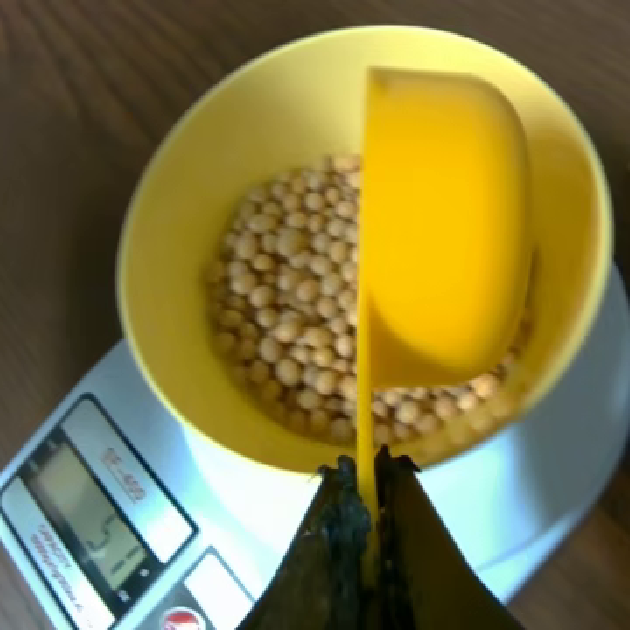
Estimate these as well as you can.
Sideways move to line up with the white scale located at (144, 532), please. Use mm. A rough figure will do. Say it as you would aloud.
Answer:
Left seventy millimetres.
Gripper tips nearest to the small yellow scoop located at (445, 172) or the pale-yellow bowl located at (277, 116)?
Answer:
The small yellow scoop.
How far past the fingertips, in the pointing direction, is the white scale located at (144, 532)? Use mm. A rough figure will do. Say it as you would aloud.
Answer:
Sixty-nine millimetres.
